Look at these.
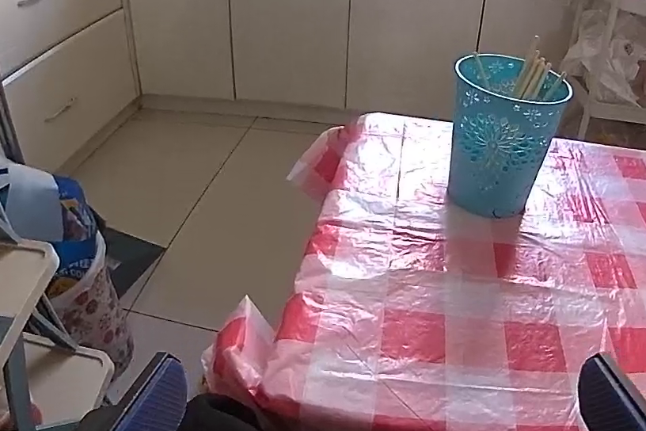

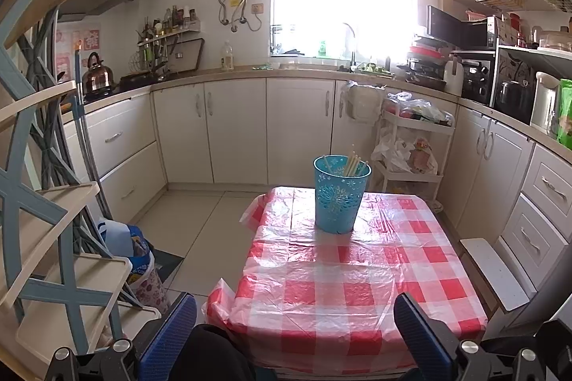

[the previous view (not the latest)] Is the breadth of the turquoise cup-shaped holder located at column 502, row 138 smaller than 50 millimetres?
No.
